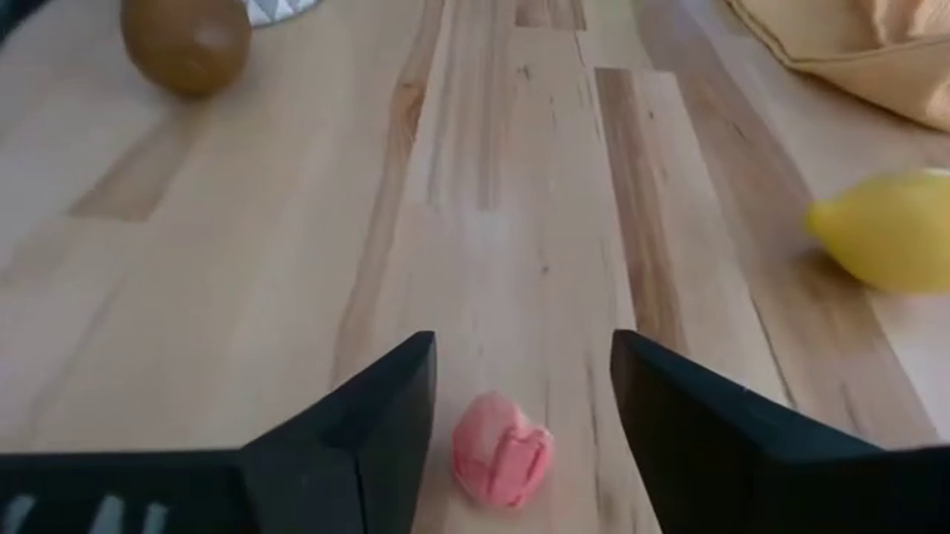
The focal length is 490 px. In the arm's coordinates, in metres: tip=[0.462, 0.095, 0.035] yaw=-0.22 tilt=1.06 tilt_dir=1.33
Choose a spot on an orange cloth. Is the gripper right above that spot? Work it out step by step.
Orange cloth: at (869, 43)
Spot straight below the gripper: (522, 396)
Error right in the picture ≈ 0.186 m
Error up in the picture ≈ 0.194 m
Picture right, in the arm's axes = (cos(yaw), sin(yaw)) = (cos(-0.22), sin(-0.22)) = (0.976, -0.218)
Picture up, in the arm's axes = (-sin(yaw), cos(yaw)) = (0.218, 0.976)
Move = error right * picture right + error up * picture up = 0.186 * (0.976, -0.218) + 0.194 * (0.218, 0.976) = (0.224, 0.149) m
Target = tip + move = (0.462, 0.095) + (0.224, 0.149) = (0.686, 0.244) m
Length of the move = sqrt(0.224^2 + 0.149^2) = 0.269 m
Lined up (within 0.02 m)? 0.269 >= 0.02, so no
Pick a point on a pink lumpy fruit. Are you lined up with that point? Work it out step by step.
Pink lumpy fruit: at (502, 445)
Spot straight below the gripper: (522, 396)
Error right in the picture ≈ -0.005 m
Error up in the picture ≈ -0.012 m
Picture right, in the arm's axes = (cos(yaw), sin(yaw)) = (cos(-0.22), sin(-0.22)) = (0.976, -0.218)
Picture up, in the arm's axes = (-sin(yaw), cos(yaw)) = (0.218, 0.976)
Move = error right * picture right + error up * picture up = -0.005 * (0.976, -0.218) + (-0.012) * (0.218, 0.976) = (-0.007, -0.011) m
Target = tip + move = (0.462, 0.095) + (-0.007, -0.011) = (0.455, 0.084) m
Length of the move = sqrt((-0.007)^2 + (-0.011)^2) = 0.013 m
Lined up (within 0.02 m)? 0.013 < 0.02, so yes
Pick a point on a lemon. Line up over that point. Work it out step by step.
Lemon: at (879, 227)
Spot straight below the gripper: (522, 396)
Error right in the picture ≈ 0.124 m
Error up in the picture ≈ 0.061 m
Picture right, in the arm's axes = (cos(yaw), sin(yaw)) = (cos(-0.22), sin(-0.22)) = (0.976, -0.218)
Picture up, in the arm's axes = (-sin(yaw), cos(yaw)) = (0.218, 0.976)
Move = error right * picture right + error up * picture up = 0.124 * (0.976, -0.218) + 0.061 * (0.218, 0.976) = (0.134, 0.033) m
Target = tip + move = (0.462, 0.095) + (0.134, 0.033) = (0.596, 0.128) m
Length of the move = sqrt(0.134^2 + 0.033^2) = 0.138 m
Already lined up (within 0.02 m)? 0.138 >= 0.02, so no
